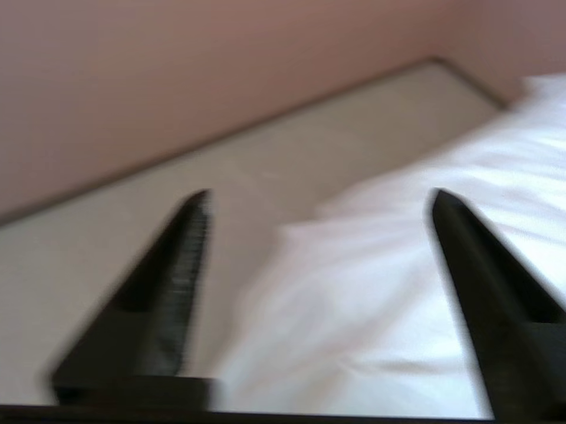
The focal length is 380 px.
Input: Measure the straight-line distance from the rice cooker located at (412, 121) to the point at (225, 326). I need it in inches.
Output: Not in the image
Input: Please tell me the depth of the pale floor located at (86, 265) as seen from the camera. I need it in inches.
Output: Roughly 37.7 inches
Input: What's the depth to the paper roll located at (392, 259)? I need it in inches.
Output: Can't see any paper roll
